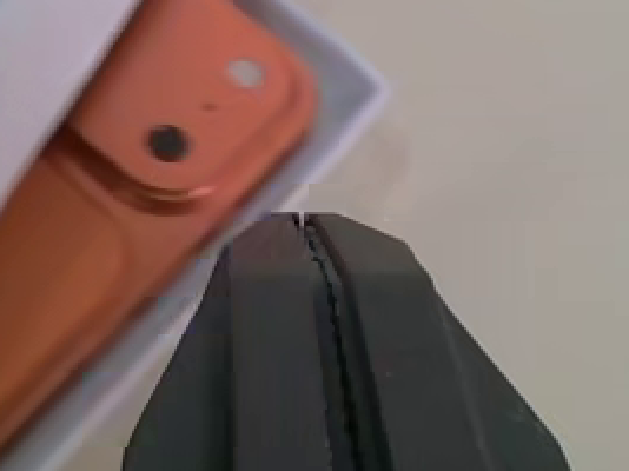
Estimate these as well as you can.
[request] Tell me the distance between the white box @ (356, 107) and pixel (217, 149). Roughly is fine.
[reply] Around 39 mm.
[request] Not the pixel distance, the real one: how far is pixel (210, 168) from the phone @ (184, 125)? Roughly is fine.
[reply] Best guess: 9 mm.
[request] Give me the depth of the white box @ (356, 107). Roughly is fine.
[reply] Close to 189 mm.
